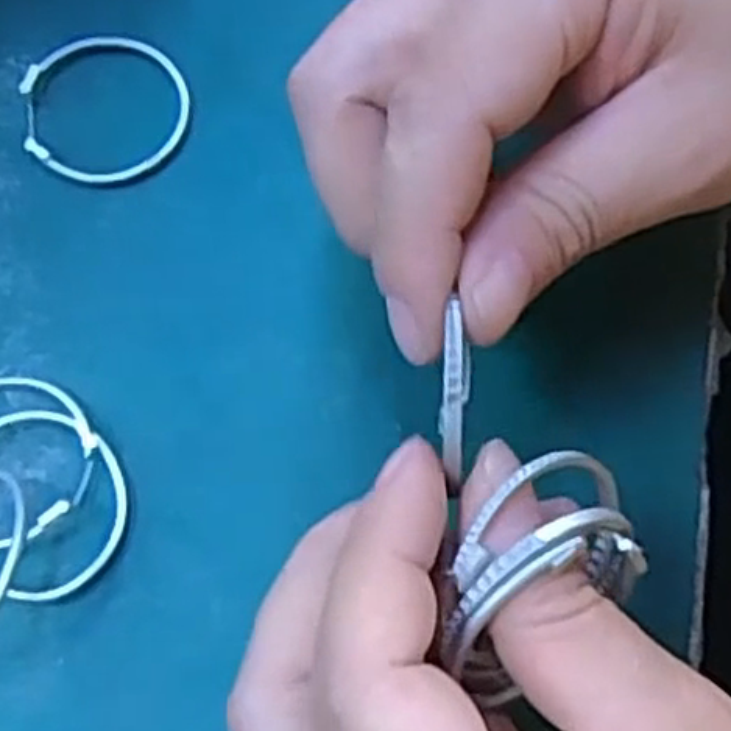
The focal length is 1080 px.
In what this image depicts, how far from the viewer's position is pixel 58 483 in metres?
0.240

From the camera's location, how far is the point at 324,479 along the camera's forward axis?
0.240m

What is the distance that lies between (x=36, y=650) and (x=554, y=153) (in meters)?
0.149

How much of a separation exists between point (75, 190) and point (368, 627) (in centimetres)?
14.8

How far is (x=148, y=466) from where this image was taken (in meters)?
0.241

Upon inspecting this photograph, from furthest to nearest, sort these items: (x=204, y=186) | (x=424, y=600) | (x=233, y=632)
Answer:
(x=204, y=186)
(x=233, y=632)
(x=424, y=600)

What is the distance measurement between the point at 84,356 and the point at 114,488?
0.106 feet

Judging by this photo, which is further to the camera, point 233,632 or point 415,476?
point 233,632

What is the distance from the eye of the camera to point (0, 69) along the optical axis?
0.267 m

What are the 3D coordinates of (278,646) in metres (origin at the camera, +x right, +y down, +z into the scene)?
(-0.014, 0.044, 0.171)

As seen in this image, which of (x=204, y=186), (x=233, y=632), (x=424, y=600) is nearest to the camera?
(x=424, y=600)

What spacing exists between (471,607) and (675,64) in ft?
0.320

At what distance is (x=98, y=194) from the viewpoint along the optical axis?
257 mm

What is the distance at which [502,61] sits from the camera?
17.1 centimetres

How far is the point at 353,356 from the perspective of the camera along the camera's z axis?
0.248m

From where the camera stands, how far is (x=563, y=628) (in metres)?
0.169

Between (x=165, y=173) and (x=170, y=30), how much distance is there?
4.0 centimetres

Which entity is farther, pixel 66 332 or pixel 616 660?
pixel 66 332

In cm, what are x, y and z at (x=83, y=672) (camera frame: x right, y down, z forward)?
(-6.0, 6.5, 23.0)

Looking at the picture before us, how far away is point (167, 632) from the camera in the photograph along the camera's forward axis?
23.3cm

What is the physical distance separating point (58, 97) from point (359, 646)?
17.2 cm

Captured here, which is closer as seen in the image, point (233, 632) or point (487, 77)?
point (487, 77)

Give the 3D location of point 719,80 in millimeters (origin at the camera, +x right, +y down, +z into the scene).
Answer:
(60, -49, 184)
